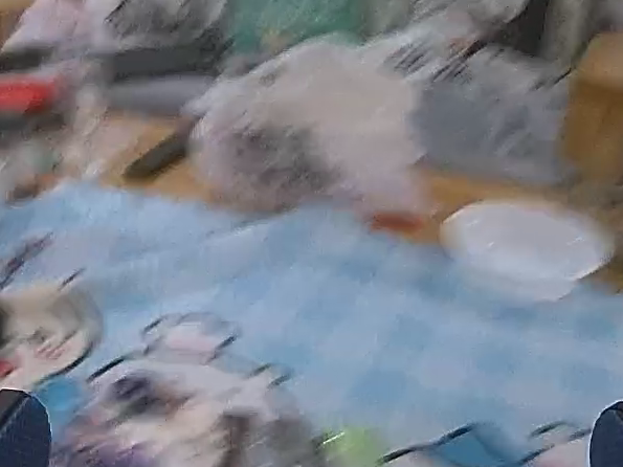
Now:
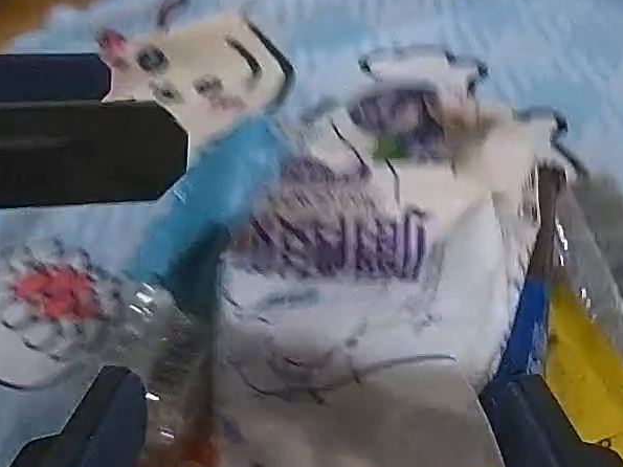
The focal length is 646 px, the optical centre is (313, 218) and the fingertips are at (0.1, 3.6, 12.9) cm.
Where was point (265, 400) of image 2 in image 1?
out of view
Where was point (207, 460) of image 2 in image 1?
out of view
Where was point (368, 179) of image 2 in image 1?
[118, 426]
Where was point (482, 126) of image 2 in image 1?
[184, 399]
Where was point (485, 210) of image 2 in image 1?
[176, 445]
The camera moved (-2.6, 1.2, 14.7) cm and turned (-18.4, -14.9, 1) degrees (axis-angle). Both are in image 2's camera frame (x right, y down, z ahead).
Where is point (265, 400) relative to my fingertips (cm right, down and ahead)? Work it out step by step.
Same point in image 1: out of view, so can't triangulate
Estimated depth: about 14.4 cm
Right of the camera = (x - centre x) * depth / focal length = (265 - 313) * 14.4 / 646 = -1.1 cm
Down from the camera = (y - centre y) * depth / focal length = (400 - 218) * 14.4 / 646 = 4.1 cm
From the fingertips = (right, down, depth) - fingertips = (-1.1, 4.1, 14.4) - (0.1, 3.6, 12.9) = (-1.2, 0.5, 1.5) cm
Would the fingertips close on that exact spot? maybe
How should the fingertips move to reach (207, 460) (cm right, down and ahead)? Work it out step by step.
Same point in image 1: out of view, so can't triangulate
Estimated depth: about 18.0 cm
Right of the camera: about -3.1 cm
Down from the camera: about 7.2 cm
From the fingertips = (right, down, depth) - fingertips = (-3.1, 7.2, 18.0) - (0.1, 3.6, 12.9) = (-3.2, 3.6, 5.1) cm
Would the fingertips close on that exact spot? no
